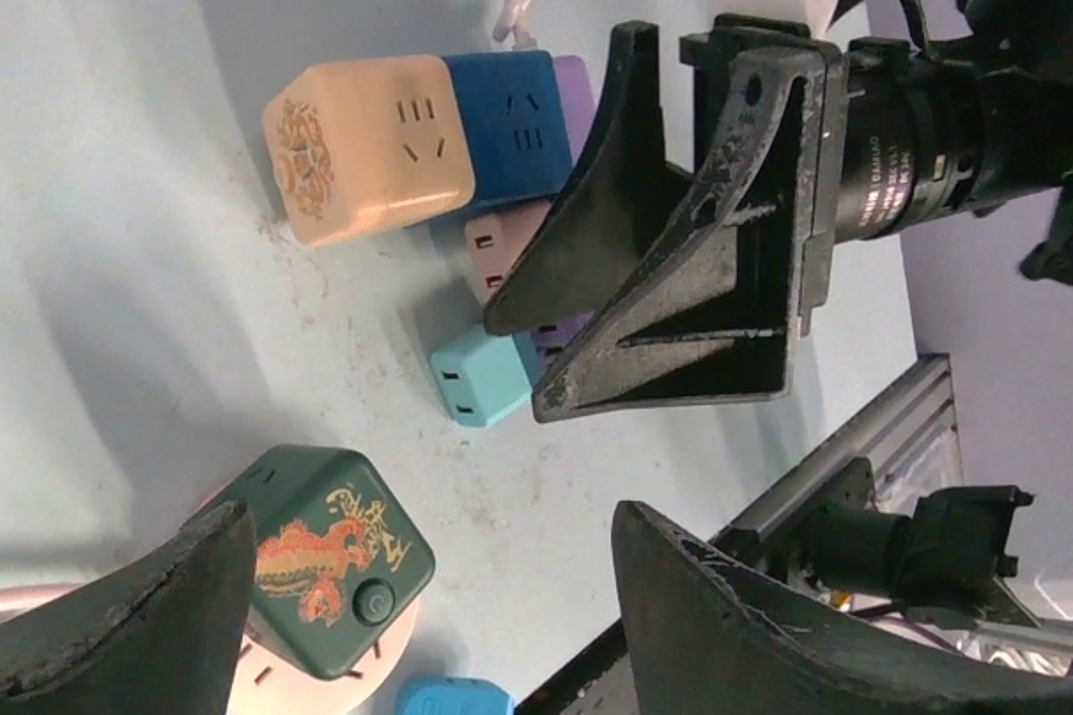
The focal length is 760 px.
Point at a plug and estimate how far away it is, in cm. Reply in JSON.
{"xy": [365, 137], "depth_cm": 26.4}
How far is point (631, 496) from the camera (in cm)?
46.0
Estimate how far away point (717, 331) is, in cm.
23.1
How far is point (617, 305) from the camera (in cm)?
22.9
